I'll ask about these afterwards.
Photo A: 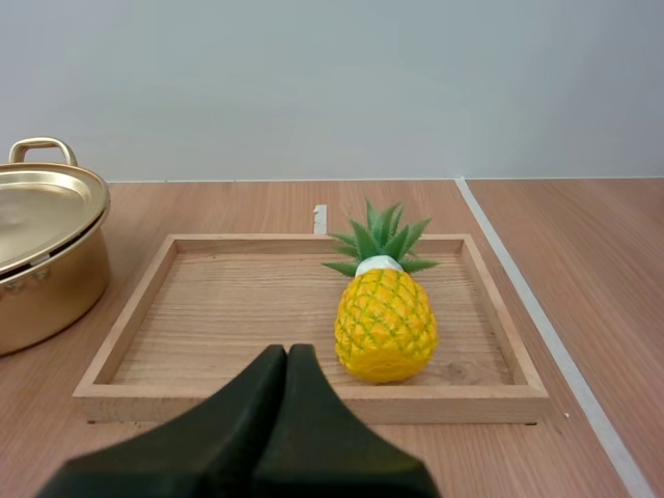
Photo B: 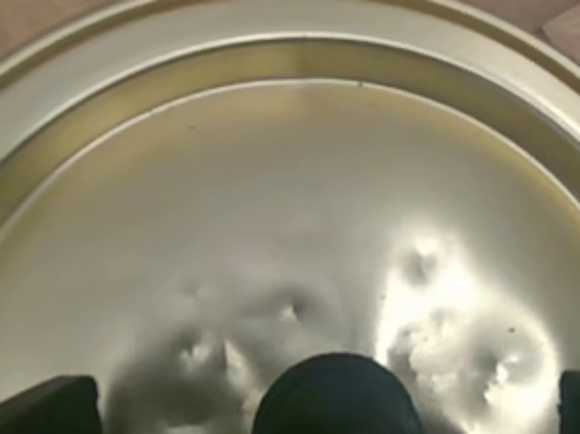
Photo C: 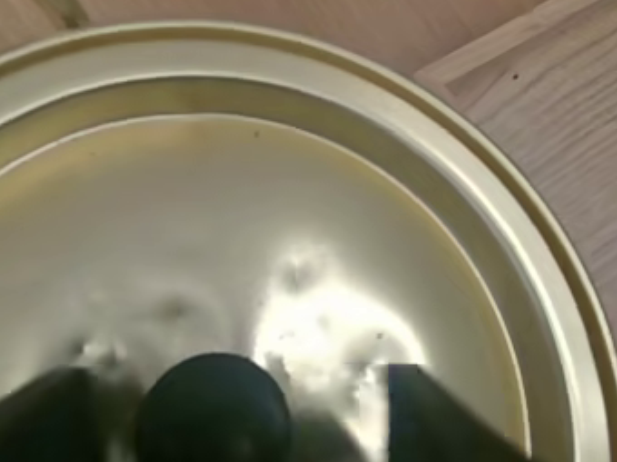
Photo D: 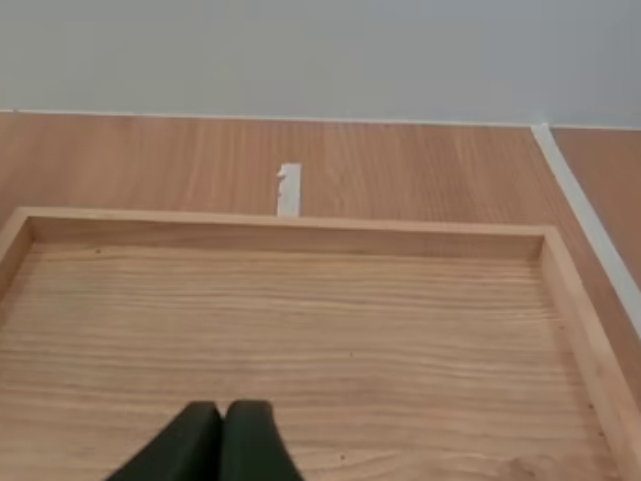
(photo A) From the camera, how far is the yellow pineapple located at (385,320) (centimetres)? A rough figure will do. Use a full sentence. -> Seen from the camera, the yellow pineapple located at (385,320) lies at a depth of 21 centimeters.
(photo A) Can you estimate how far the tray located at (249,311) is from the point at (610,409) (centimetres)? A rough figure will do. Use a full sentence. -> The segment joining the point at (610,409) and the tray located at (249,311) has a length of 24 centimeters.
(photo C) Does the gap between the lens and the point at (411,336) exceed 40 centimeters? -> no
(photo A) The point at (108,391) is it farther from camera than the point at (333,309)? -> no
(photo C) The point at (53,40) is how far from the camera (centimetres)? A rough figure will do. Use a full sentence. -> Measured from the camera, the point at (53,40) is 14 centimeters away.
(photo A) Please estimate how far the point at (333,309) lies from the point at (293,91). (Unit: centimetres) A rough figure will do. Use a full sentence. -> Taking depth into account, the point at (333,309) and the point at (293,91) are 25 centimeters apart.
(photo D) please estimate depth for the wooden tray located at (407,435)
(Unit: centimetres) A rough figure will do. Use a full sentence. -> The wooden tray located at (407,435) lies at roughly 26 centimeters from the camera.
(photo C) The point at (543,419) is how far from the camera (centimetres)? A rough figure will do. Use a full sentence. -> The point at (543,419) has a depth from the camera of 15 centimeters.
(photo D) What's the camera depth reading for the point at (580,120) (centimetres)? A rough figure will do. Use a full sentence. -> From where the picture was taken, the point at (580,120) is about 48 centimeters away.
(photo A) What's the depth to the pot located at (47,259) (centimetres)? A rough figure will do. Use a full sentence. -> The pot located at (47,259) sits 25 centimeters from the camera.
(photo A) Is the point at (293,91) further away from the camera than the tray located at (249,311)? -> yes
